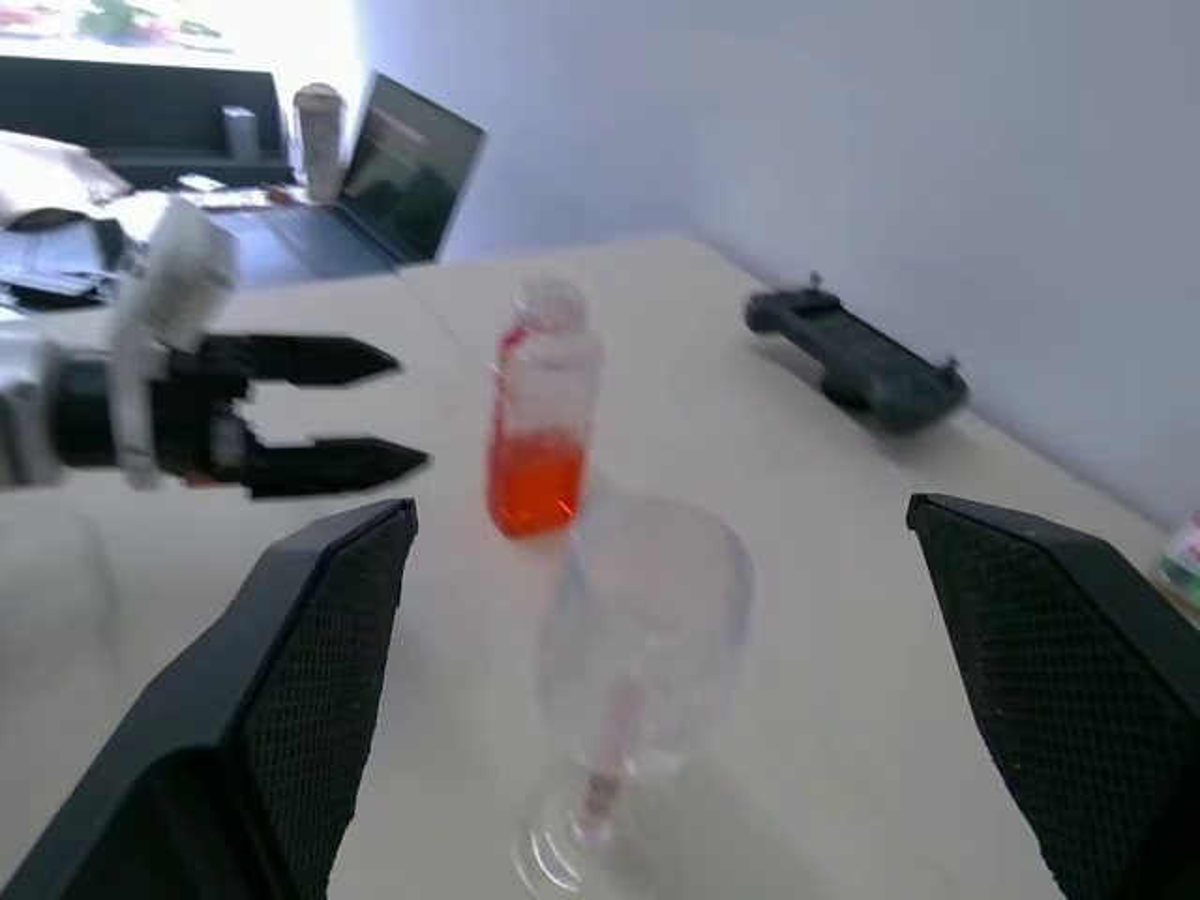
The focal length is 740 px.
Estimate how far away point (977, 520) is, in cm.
8.8
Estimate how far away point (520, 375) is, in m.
0.395
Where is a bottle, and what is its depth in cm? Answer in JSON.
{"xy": [548, 360], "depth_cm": 39.2}
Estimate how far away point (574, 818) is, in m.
0.326
